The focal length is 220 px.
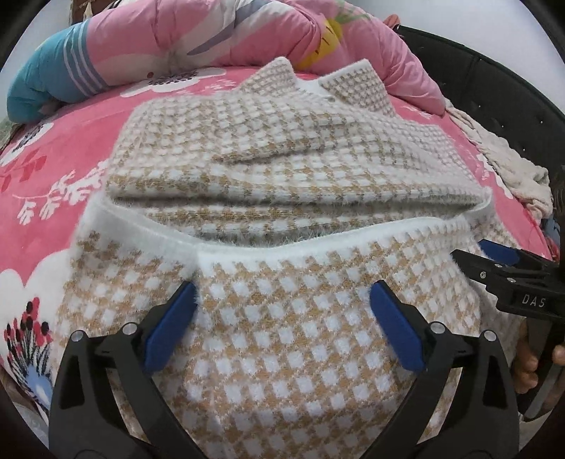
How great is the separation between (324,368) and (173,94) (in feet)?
1.398

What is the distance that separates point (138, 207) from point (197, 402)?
111 mm

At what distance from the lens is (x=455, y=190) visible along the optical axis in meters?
0.151

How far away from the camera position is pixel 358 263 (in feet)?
0.360

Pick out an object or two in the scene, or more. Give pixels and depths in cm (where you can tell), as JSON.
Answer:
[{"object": "pink floral bedsheet", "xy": [60, 170]}, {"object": "black headboard", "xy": [494, 92]}, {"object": "fuzzy tan-and-white checked cardigan", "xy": [283, 170], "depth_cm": 14.1}, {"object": "white-trimmed hem", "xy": [300, 240], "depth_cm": 12.5}, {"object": "pink quilt", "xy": [198, 35]}, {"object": "blue striped pillow", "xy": [46, 85]}]

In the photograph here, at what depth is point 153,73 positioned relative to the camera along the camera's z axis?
377mm

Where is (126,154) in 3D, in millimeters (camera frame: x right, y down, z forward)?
(-127, -57, 134)

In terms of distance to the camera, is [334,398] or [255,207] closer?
[334,398]

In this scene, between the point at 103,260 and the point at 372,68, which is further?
the point at 372,68

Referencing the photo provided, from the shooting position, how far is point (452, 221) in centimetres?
14.4

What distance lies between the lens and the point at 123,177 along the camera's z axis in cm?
10.4

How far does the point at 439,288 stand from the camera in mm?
106

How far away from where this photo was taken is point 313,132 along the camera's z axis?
6.12 inches

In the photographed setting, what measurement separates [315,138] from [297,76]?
16.30 inches

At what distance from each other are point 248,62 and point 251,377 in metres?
0.620

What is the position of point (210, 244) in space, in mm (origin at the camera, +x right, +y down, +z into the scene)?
(-39, 10, 111)

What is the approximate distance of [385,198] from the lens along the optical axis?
0.132 meters
